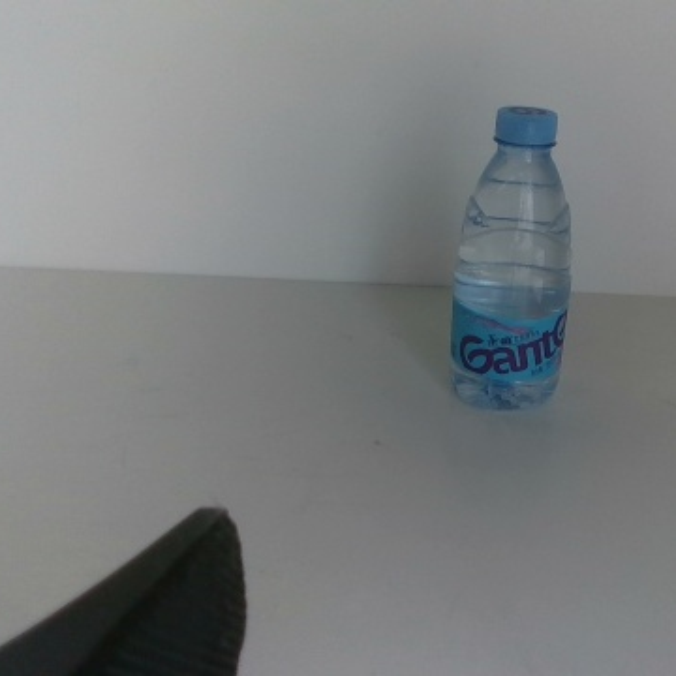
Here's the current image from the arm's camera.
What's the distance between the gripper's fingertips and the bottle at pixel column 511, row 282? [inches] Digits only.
14.2
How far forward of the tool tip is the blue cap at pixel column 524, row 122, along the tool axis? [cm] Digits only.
37.0
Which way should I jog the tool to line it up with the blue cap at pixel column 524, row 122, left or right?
right
